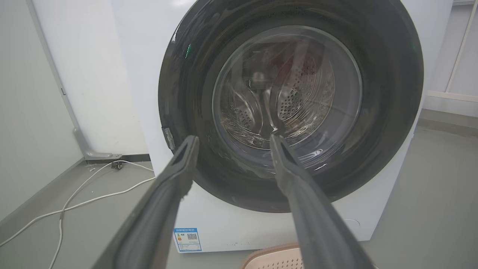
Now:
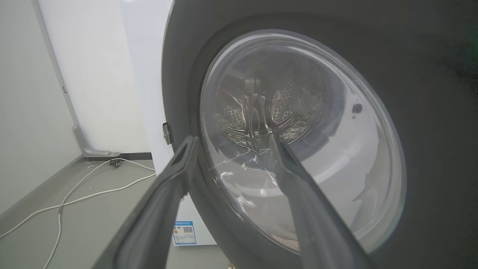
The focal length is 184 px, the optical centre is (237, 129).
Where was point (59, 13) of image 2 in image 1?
[55, 12]
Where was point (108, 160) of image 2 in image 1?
[110, 162]
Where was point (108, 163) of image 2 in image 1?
[110, 165]
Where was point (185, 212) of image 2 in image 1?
[189, 219]
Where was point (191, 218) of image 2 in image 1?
[195, 224]
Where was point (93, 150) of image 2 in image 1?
[94, 152]
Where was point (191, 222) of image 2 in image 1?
[195, 229]
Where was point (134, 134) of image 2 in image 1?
[136, 135]
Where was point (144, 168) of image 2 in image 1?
[146, 170]
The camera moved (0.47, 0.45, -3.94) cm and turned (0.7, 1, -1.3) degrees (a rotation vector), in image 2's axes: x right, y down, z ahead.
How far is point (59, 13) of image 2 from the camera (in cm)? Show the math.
Same point in image 1: (55, 12)
Lens distortion: too large to triangulate
Depth ≈ 80.6 cm
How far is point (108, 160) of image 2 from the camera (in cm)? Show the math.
Same point in image 1: (110, 162)
Lens distortion: small
Without the rotation = (110, 162) rotated by (-0.7, -1, 1.3) degrees = (104, 162)
Disparity in x = 104 - 108 = -4 px, too small to triangulate
Depth ≈ 110.2 cm
